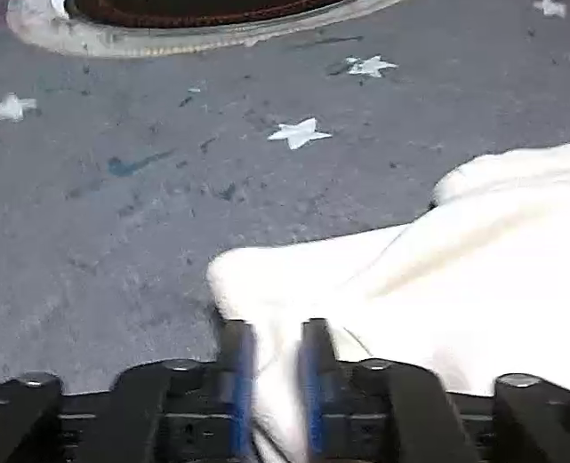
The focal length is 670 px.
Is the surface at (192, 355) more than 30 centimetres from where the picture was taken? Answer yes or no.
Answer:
No.
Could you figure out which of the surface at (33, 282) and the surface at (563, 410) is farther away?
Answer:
The surface at (33, 282) is the farther one.
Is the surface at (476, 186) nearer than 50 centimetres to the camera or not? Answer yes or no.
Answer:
Yes.
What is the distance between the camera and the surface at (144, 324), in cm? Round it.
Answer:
The surface at (144, 324) sits about 20 centimetres away.
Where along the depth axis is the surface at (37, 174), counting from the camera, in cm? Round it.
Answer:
The camera is 26 centimetres from the surface at (37, 174).
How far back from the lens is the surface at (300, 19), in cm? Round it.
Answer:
37 centimetres, roughly.
